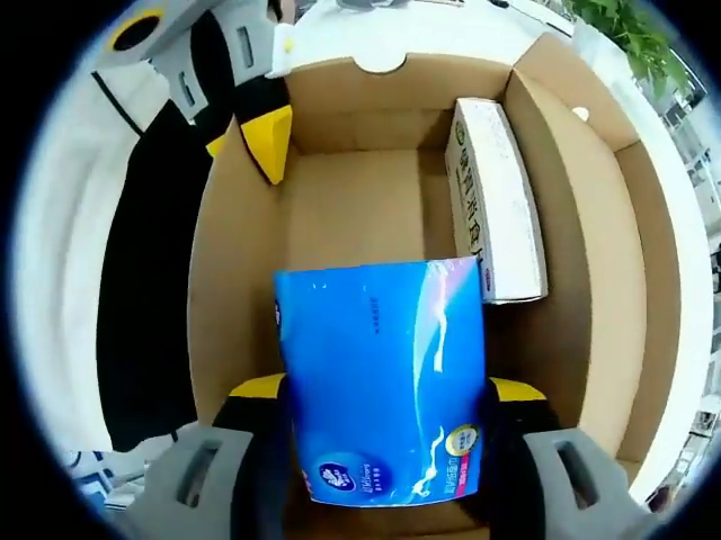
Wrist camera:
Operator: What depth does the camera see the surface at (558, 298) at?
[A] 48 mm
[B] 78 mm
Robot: B
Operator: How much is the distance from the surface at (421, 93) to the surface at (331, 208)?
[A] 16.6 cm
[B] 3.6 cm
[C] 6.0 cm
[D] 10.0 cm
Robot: D
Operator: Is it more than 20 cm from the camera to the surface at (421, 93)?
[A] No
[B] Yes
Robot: A
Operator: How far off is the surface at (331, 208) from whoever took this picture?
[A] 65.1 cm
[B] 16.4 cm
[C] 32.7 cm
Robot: B
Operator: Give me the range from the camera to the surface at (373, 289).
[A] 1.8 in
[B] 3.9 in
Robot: B
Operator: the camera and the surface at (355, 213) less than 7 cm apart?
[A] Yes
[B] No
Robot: B
